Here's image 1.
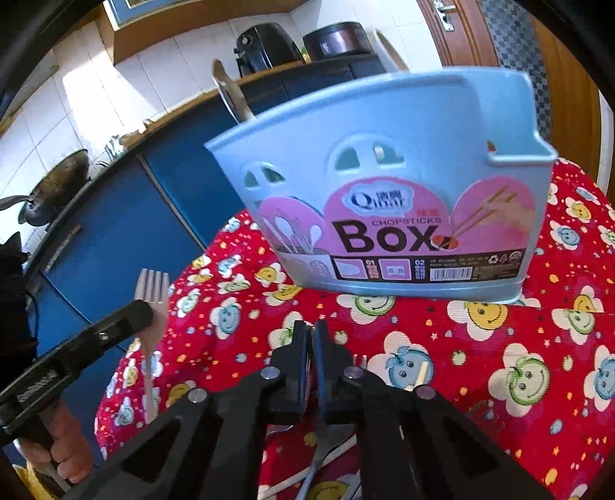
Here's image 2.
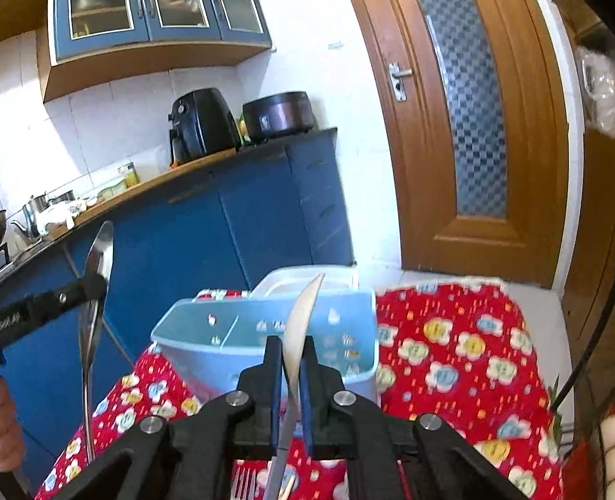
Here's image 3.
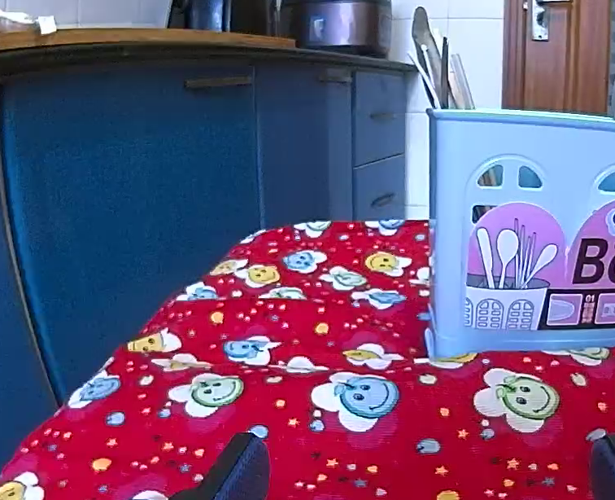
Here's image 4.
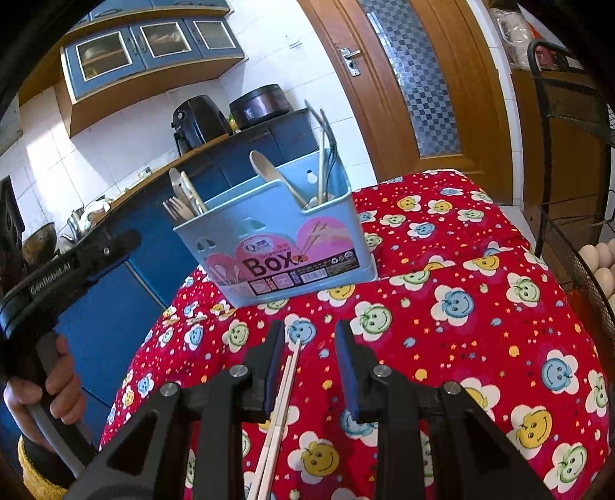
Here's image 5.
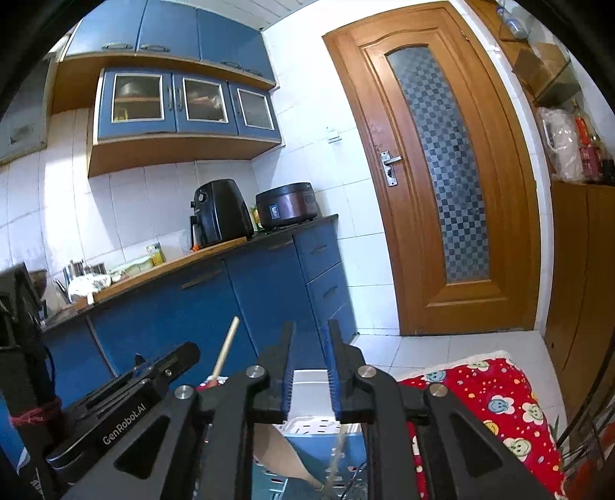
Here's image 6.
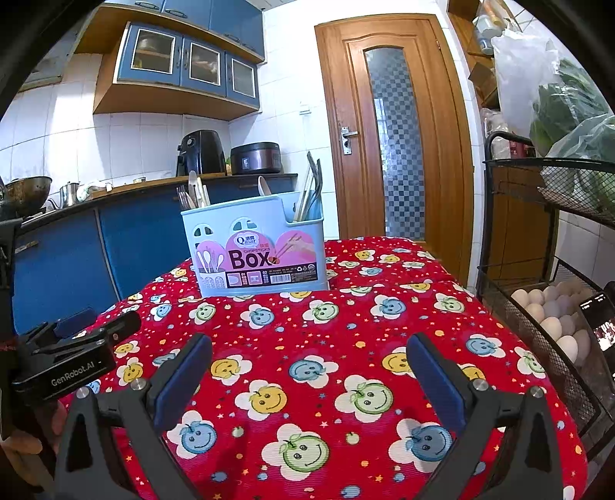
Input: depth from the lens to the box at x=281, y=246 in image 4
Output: 22.1 centimetres
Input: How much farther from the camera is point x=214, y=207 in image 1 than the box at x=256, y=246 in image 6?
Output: 28.2 centimetres
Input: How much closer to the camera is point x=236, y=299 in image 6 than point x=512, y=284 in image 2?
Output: 85.0 centimetres
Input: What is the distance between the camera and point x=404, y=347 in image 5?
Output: 122.2 centimetres
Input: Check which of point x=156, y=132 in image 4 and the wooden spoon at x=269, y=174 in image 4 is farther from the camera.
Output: point x=156, y=132 in image 4
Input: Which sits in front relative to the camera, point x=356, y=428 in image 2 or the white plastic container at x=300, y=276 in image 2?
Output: point x=356, y=428 in image 2
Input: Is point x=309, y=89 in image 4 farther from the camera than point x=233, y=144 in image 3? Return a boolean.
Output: true
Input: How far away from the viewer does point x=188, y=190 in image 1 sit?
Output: 50.6 centimetres
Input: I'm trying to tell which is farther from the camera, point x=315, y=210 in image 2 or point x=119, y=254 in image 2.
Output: point x=315, y=210 in image 2
